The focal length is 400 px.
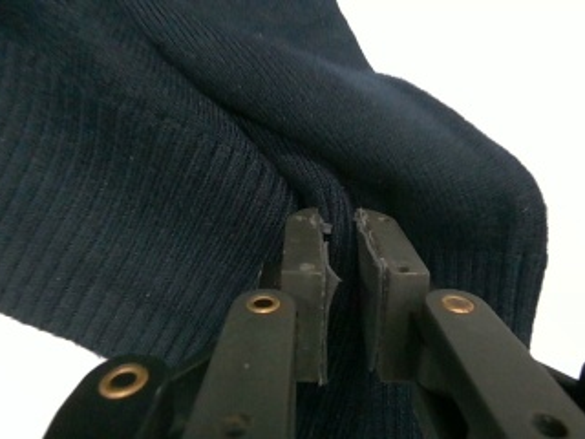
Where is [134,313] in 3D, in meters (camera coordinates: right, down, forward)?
(-0.048, 0.029, 0.123)

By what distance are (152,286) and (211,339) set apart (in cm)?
2.5

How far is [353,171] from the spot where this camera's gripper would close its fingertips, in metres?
0.027

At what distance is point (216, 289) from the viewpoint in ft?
0.428

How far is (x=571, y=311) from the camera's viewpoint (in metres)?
0.150

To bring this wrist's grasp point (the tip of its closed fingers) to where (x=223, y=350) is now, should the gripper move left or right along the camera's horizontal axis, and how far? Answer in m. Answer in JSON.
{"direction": "left", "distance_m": 0.023}

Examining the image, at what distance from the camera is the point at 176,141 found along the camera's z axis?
0.122m

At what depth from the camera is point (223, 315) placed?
0.130m

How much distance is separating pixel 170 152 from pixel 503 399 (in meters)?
0.107

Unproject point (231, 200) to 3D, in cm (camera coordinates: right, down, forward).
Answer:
(-1.9, -0.6, 12.7)

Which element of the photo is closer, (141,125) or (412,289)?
(412,289)

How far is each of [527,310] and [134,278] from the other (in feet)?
0.375

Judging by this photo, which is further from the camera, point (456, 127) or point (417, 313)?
point (456, 127)

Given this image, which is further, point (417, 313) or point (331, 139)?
point (331, 139)

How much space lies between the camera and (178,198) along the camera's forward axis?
12.8 centimetres

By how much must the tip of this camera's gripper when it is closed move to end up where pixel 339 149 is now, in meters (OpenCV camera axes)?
(0.002, -0.028, 0.010)

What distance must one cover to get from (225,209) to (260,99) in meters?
0.036

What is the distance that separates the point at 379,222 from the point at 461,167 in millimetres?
35

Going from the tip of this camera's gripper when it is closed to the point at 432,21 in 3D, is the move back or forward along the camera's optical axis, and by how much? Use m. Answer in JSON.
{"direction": "forward", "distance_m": 0.061}

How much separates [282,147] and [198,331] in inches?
2.56

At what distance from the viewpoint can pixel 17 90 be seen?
12.5 cm

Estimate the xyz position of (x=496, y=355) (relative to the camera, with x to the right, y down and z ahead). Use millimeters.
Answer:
(30, 20, 58)

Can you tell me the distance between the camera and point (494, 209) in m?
0.110

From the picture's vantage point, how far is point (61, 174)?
124mm

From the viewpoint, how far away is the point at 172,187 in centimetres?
12.7
